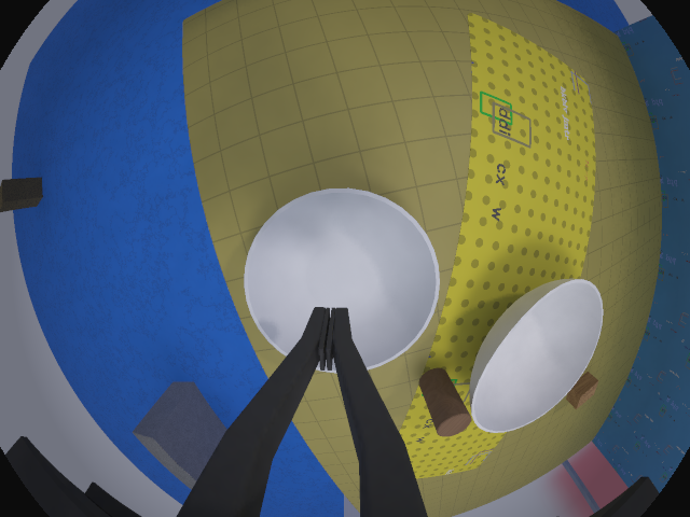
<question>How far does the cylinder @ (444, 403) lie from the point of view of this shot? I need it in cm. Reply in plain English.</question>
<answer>18 cm or so.</answer>
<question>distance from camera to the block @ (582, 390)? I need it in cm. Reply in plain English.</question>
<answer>That's 23 cm.</answer>
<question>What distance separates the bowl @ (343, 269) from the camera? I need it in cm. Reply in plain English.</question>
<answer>I'd say 20 cm.</answer>
